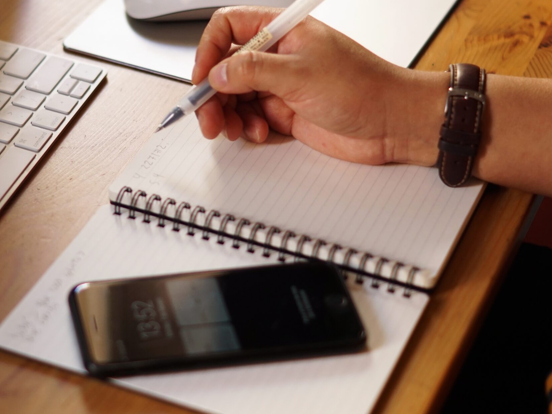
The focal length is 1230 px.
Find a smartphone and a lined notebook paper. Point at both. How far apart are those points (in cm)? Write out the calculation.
Smartphone: at (214, 318), depth ≈ 57.8 cm
Lined notebook paper: at (310, 198), depth ≈ 64.1 cm
Offset in the image plane ≈ 7.6 cm
Depth offset = 64.1 − 57.8 = 6.3 cm
Distance = √(offset in the image plane² + depth offset²) = √(7.6² + 6.3²) = 9.9 cm
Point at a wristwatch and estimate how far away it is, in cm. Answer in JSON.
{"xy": [461, 124], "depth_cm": 65.1}
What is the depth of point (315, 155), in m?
0.67
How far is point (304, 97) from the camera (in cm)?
65.6
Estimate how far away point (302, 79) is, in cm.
65.0
